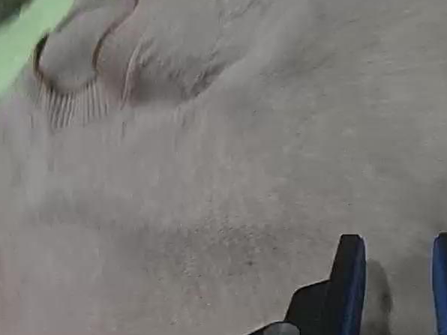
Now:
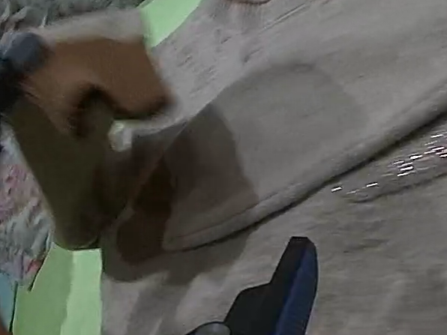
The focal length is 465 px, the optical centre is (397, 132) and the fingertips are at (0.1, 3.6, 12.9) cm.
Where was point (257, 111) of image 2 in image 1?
[52, 257]
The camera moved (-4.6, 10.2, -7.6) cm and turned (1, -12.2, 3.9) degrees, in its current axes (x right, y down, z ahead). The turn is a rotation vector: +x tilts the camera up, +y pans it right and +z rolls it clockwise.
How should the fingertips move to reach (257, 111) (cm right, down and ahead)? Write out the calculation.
In image 1: (52, 257)
Lens distortion: too large to triangulate
Depth ≈ 31.3 cm
Right of the camera ≈ -9.7 cm
Down from the camera ≈ -1.5 cm
Offset = (right, down, depth) - fingertips = (-9.7, -1.5, 31.3) - (0.1, 3.6, 12.9) = (-9.8, -5.1, 18.4) cm
Between the fingers? no
